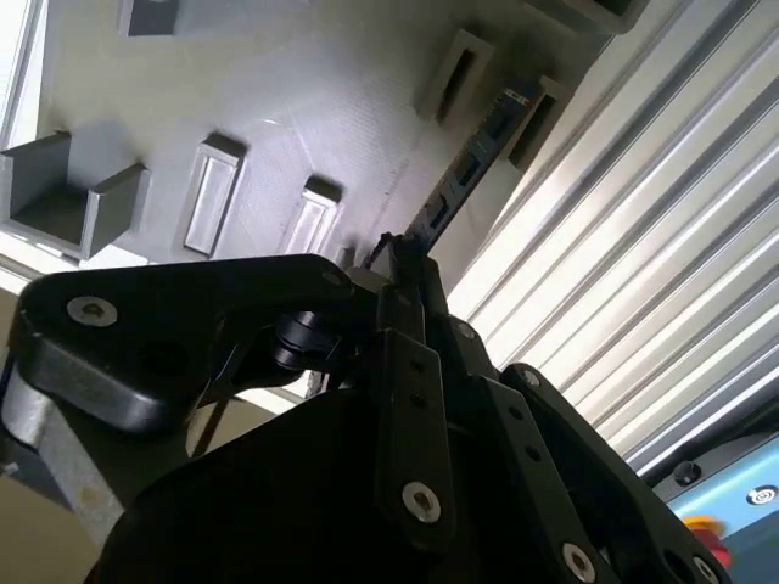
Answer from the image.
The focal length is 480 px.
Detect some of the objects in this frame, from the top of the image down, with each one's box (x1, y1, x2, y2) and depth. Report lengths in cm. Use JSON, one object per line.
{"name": "gray rectangular block", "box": [416, 29, 494, 123], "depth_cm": 19.2}
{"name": "gray rectangular block", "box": [500, 75, 570, 173], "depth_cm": 19.6}
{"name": "gray rectangular block", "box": [0, 133, 71, 220], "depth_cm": 19.4}
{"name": "gray rectangular block", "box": [184, 135, 246, 257], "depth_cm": 21.4}
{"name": "gray rectangular block", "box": [82, 164, 150, 258], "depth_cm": 20.2}
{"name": "gray rectangular block", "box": [281, 178, 341, 254], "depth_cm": 22.6}
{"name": "red emergency stop button", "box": [684, 517, 732, 568], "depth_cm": 28.9}

